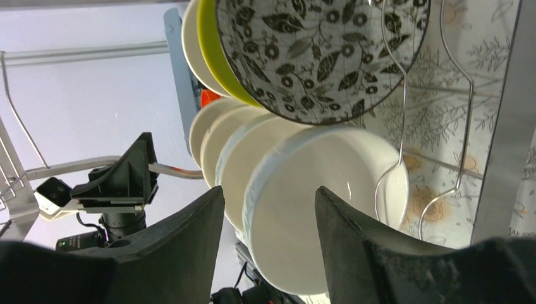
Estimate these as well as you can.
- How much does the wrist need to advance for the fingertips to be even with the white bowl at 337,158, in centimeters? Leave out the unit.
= 3.3
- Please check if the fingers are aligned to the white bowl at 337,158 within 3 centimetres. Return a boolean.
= False
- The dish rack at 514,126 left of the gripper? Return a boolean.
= False
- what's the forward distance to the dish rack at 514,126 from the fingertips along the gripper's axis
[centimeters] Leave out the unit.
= 3.2
